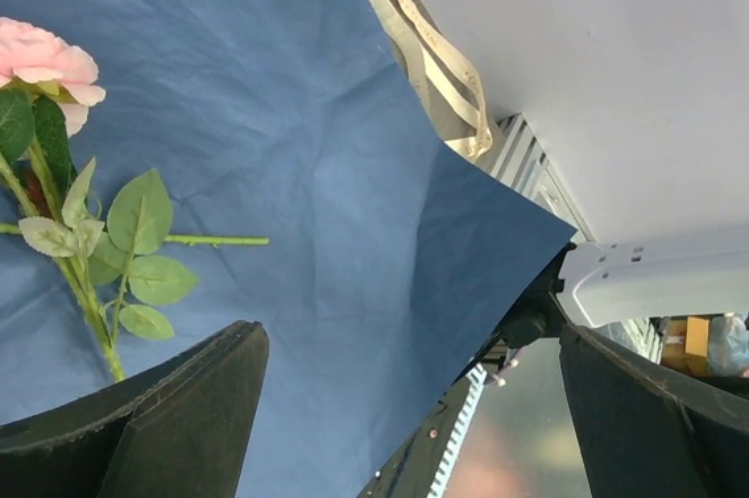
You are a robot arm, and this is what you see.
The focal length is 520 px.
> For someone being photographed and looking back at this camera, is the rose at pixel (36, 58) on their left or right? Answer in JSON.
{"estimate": "right"}
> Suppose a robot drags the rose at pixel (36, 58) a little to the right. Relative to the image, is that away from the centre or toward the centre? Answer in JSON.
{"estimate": "toward the centre"}
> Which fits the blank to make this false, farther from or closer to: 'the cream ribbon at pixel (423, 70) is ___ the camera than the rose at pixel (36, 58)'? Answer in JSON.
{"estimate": "closer to"}
